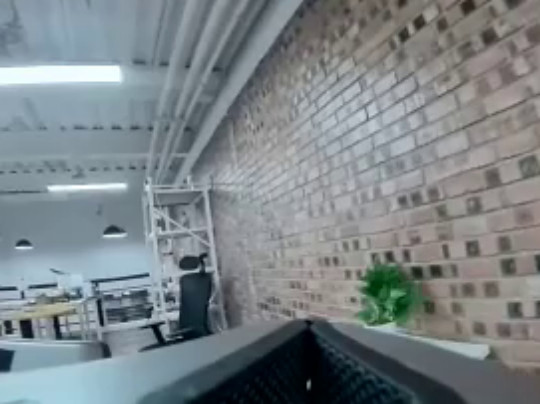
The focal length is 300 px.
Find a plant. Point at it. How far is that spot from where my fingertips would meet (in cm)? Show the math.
Where the fingertips would meet: pixel (293, 317), depth ≈ 10.7 cm
Plant: pixel (385, 293), depth ≈ 90.8 cm
Forward = object depth − fingertip depth = 90.8 − 10.7 = 80.1 cm
Right of the fingertips ≈ 23.9 cm
Down from the fingertips ≈ 32.1 cm
Straight-line distance = √(forward² + right² + down²) = √(80.1² + 23.9² + 32.1²) = 89.5 cm
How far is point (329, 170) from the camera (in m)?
1.343
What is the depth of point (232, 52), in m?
2.633
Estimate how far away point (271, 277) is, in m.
1.889
